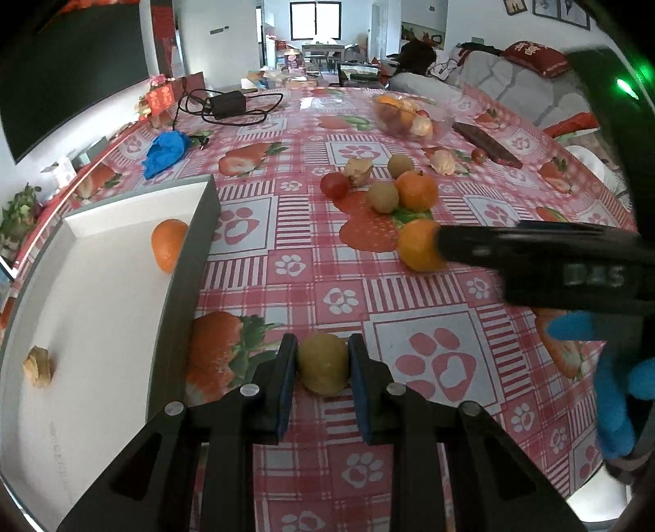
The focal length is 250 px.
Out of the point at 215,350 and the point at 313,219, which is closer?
the point at 215,350

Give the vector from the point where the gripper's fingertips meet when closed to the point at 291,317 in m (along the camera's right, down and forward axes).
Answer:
(-0.016, -0.014, 0.007)

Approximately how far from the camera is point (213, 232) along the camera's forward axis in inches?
6.91

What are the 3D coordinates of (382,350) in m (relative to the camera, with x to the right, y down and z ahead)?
(0.032, 0.037, 0.126)

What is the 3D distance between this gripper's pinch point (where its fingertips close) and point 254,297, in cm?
4.9

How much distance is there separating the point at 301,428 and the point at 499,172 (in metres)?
0.38

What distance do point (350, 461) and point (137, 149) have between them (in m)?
0.51

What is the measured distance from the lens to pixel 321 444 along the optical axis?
97mm

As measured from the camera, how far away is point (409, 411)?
64 mm

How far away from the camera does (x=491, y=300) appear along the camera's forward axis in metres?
0.14

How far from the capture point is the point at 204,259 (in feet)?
0.51

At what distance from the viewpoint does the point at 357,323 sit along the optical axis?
13.6 centimetres

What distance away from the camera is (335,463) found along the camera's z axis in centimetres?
9.1

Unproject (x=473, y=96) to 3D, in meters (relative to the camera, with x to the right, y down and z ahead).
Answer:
(0.405, -0.488, 0.444)

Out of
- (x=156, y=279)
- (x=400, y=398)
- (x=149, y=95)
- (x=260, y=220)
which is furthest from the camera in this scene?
(x=149, y=95)

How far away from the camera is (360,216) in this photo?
7.50 inches

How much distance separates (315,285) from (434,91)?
2038mm

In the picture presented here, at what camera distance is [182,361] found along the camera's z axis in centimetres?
11.2

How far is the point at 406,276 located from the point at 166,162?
0.32 metres

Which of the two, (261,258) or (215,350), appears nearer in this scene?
(215,350)

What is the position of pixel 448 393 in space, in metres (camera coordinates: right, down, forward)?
(0.066, 0.059, 0.109)

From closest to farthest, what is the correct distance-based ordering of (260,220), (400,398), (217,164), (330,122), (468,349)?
1. (400,398)
2. (468,349)
3. (260,220)
4. (217,164)
5. (330,122)

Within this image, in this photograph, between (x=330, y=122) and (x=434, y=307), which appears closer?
(x=434, y=307)

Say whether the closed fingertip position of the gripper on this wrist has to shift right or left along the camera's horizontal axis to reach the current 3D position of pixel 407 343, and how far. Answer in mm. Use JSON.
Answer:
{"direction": "right", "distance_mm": 47}

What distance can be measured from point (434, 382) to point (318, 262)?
0.10 metres

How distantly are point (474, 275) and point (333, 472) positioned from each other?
15.2 cm

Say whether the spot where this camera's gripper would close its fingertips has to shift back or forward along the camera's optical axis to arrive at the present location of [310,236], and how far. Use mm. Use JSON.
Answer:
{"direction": "forward", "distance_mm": 45}
